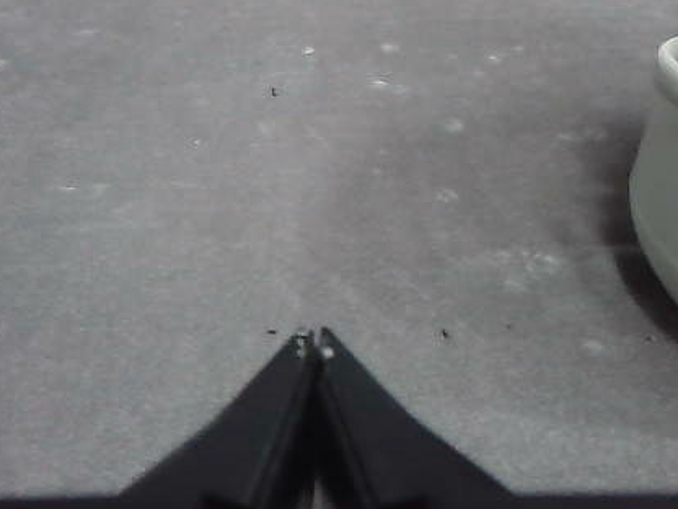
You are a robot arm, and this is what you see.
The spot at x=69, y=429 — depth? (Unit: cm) 26.8 cm
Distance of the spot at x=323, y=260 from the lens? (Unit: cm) 35.2 cm
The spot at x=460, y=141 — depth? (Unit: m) 0.451 m
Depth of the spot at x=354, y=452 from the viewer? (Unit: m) 0.089 m
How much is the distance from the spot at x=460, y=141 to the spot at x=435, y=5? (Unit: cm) 26.7 cm
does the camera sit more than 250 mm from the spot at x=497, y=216 Yep
